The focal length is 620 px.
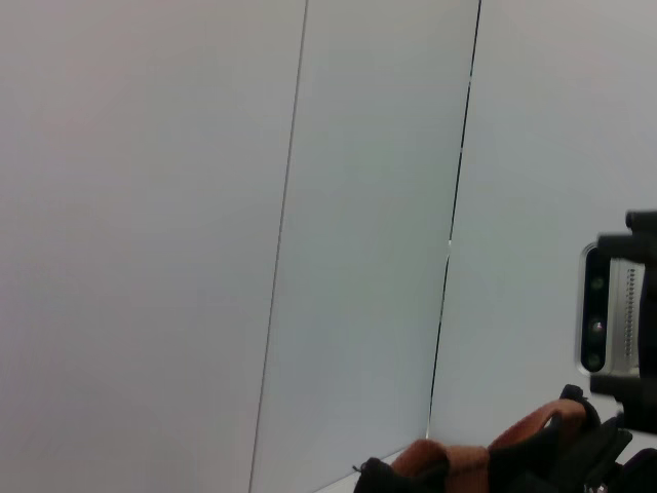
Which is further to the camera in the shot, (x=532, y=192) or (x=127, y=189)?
(x=532, y=192)

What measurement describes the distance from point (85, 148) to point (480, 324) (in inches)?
23.33

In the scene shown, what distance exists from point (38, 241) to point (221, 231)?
0.513ft

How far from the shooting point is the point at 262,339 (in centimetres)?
58.7

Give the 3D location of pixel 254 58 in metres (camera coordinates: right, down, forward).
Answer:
(-0.058, -0.164, 0.538)

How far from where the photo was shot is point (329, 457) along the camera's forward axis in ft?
2.278

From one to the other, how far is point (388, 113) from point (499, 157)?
0.205 meters

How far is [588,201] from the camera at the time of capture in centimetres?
77.6

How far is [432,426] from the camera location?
0.887 metres

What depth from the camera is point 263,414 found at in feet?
1.969

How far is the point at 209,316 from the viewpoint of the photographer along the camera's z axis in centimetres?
53.2

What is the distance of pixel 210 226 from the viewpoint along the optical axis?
0.521 meters

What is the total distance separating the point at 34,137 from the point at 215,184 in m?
0.152

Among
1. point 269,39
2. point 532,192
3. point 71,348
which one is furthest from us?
point 532,192

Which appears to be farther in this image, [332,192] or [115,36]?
[332,192]

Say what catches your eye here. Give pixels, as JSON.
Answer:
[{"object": "orange handle", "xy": [482, 456]}]

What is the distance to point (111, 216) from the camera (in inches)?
17.65

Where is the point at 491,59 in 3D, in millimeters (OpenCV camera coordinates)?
(223, -251, 830)
